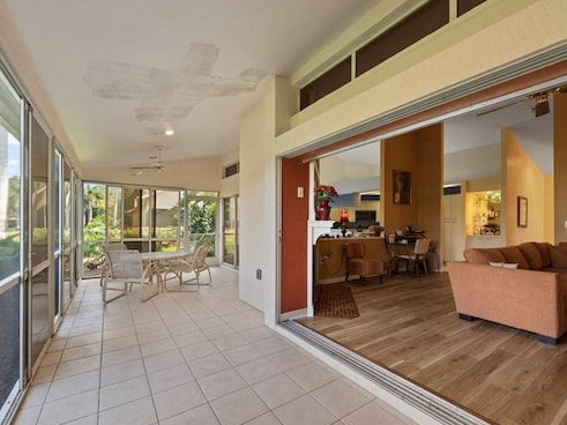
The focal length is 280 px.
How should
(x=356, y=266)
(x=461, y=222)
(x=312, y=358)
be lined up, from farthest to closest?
(x=461, y=222) > (x=356, y=266) > (x=312, y=358)

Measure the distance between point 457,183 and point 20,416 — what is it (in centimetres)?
972

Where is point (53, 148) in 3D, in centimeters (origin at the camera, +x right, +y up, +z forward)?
(-243, 67, 297)

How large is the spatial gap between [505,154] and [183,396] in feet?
25.5

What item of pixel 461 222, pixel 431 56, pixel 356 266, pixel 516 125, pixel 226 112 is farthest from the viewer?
pixel 461 222

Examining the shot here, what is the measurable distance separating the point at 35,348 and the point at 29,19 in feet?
8.14

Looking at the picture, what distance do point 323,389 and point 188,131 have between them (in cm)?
414

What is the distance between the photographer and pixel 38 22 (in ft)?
6.03

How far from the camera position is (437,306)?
12.5 ft

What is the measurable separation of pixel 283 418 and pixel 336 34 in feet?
9.96

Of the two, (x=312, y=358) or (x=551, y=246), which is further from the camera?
(x=551, y=246)

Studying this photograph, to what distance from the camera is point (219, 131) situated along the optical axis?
16.2 ft

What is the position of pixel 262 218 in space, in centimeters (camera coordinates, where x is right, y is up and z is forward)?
(-30, -10, 398)

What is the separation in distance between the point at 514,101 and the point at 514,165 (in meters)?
6.64

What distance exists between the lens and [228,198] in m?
7.63

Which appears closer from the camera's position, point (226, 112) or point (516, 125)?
point (226, 112)

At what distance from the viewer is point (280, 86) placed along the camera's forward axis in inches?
131

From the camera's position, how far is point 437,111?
6.33 ft

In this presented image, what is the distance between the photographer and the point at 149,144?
504 centimetres

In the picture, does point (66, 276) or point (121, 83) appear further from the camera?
point (66, 276)

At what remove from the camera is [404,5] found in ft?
6.67

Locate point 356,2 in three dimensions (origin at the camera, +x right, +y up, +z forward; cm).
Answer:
(55, 157, 214)

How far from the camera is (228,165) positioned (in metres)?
7.60
